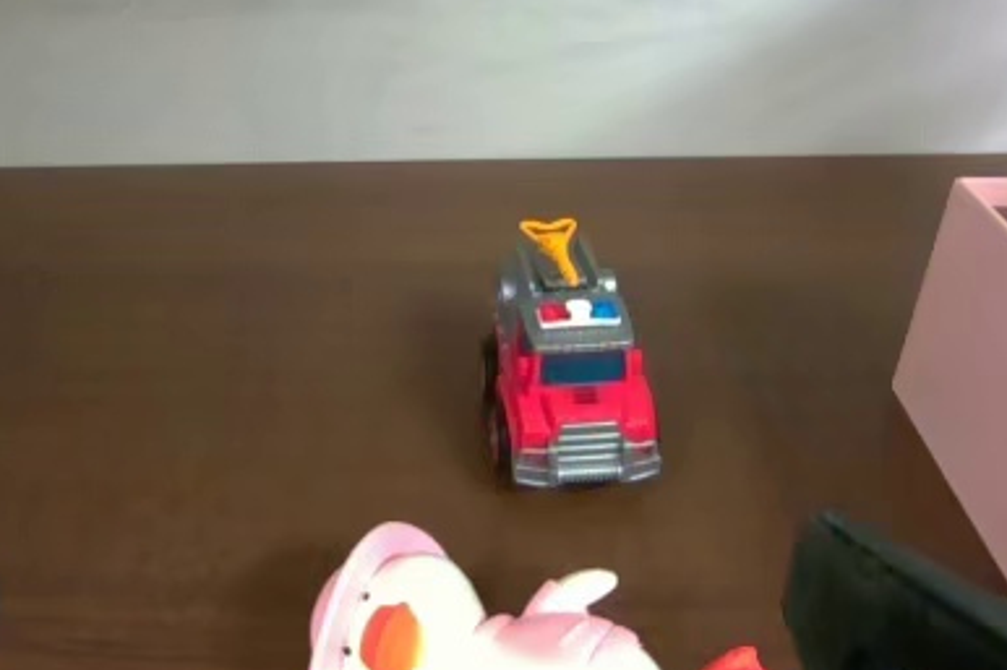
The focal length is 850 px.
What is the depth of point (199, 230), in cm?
55.3
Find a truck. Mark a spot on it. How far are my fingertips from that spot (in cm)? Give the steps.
Where the fingertips would meet: pixel (386, 562), depth ≈ 9.5 cm
Truck: pixel (567, 394), depth ≈ 32.6 cm
Forward = object depth − fingertip depth = 32.6 − 9.5 = 23.1 cm
Right of the fingertips ≈ 6.7 cm
Down from the fingertips ≈ 1.7 cm
Straight-line distance = √(forward² + right² + down²) = √(23.1² + 6.7² + 1.7²) = 24.1 cm
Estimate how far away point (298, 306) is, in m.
0.467
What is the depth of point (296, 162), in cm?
64.1
